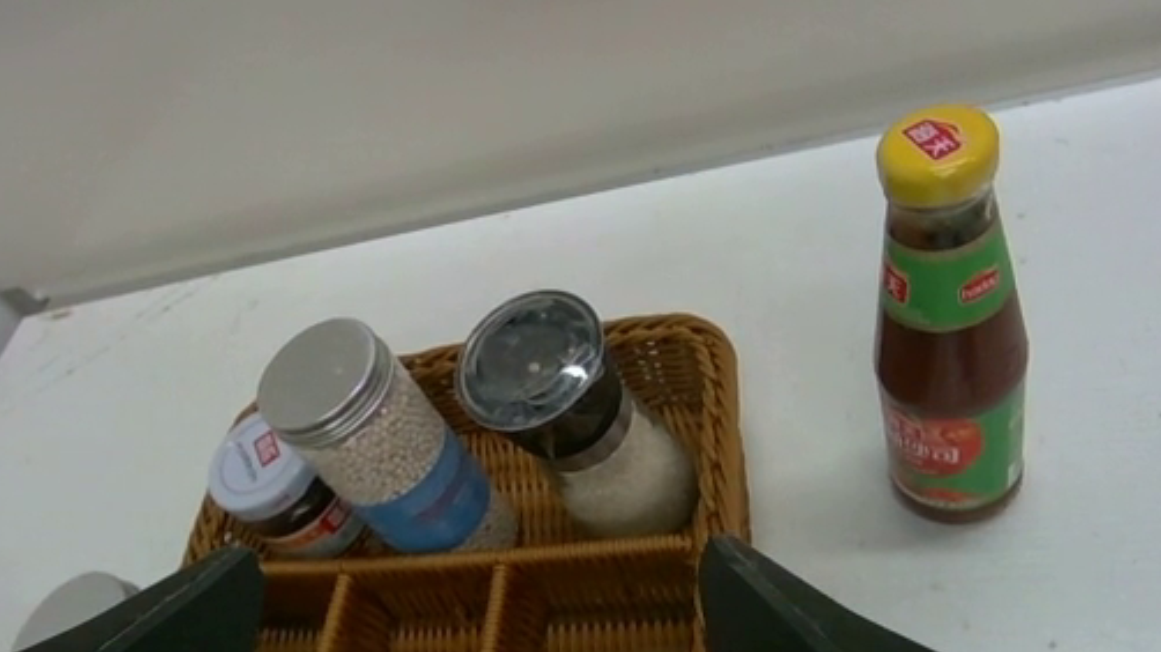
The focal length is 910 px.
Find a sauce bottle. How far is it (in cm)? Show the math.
Position in the image: (954, 343)
Opposite edges: (882, 314), (1021, 314)
Apparent size = 1021 - 882 = 139 px
Real size ≈ 4.4 cm
Depth = focal length * real size / apparent size = 910 * 4.4 / 139 = 28.8 cm
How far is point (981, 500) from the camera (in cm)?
37.1
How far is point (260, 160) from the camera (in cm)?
69.8
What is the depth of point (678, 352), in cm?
44.0
